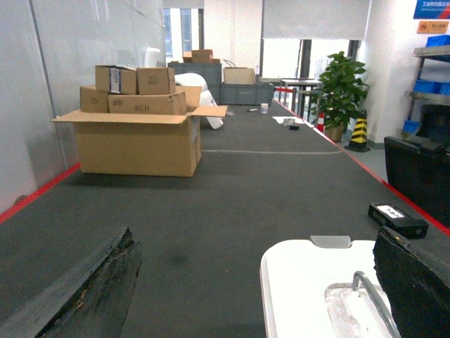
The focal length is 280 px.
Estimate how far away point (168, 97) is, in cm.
103.9
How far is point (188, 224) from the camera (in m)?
0.811
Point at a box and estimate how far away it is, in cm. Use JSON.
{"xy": [113, 79], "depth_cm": 106.2}
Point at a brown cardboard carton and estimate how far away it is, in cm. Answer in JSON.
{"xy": [93, 98], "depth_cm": 106.5}
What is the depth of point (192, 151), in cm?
112.3
